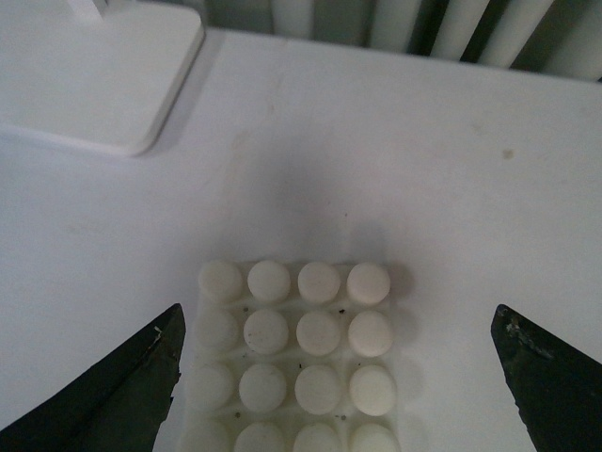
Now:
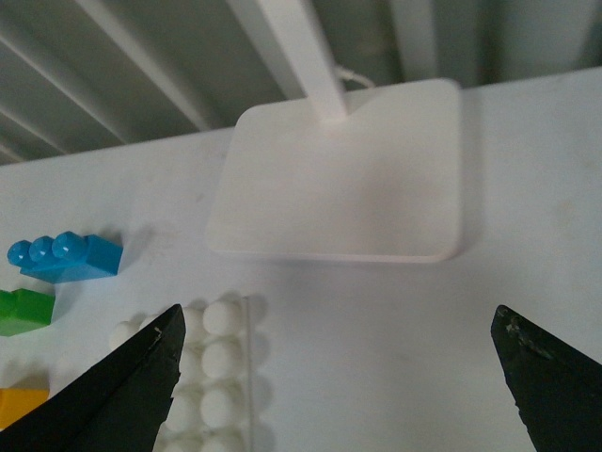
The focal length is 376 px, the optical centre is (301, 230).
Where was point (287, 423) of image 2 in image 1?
out of view
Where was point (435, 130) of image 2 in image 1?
[168, 48]
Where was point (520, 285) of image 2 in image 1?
[184, 186]
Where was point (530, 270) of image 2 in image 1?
[196, 176]
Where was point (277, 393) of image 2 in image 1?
out of view
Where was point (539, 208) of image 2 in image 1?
[224, 132]
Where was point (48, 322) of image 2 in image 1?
out of view
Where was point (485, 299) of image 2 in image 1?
[153, 193]
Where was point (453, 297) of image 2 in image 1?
[130, 187]
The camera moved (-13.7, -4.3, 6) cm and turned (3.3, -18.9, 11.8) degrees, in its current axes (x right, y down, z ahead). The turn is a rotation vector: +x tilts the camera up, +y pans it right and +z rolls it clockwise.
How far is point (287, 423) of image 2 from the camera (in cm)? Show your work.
In image 1: out of view, so can't triangulate
Depth by eye ≈ 26.1 cm
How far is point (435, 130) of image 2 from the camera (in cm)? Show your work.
In image 1: (168, 48)
Lens distortion: small
Corrected for the turn = (168, 48) rotated by (-3.3, 18.9, -11.8) degrees = (269, 101)
Shift in x = 269 − 435 = -166 px
Pixels from centre = 269 − 301 = -32 px
Depth = (focal length × move right − pixels from centre × move ahead) / shift = (376 × (-13.7) − (-32) × 6) / (-166) = (-5151.2 − (-192)) / (-166) = -4959.2 / (-166) = 29.9 cm
